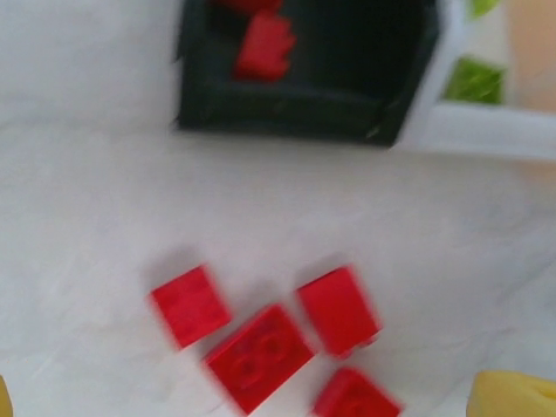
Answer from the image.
Q1. Find the depth of the surface at (x=450, y=39). Use inches. Roughly is fine. Number only.
A1. 9

Q2. please estimate depth for the surface at (x=112, y=137)
Use inches. Roughly is fine. Number only.
A2. 10

Q3. What's the camera's distance to the surface at (x=302, y=131) in inches? Roughly is fine. Number only.
A3. 10

Q4. Give me the depth of the surface at (x=536, y=356). Use inches. Roughly is fine. Number only.
A4. 11

Q5. the depth at the surface at (x=46, y=279) in inches? Roughly is fine. Number only.
A5. 9

Q6. Along the viewing direction, how far away is the surface at (x=189, y=28) in inches? Roughly is fine. Number only.
A6. 8

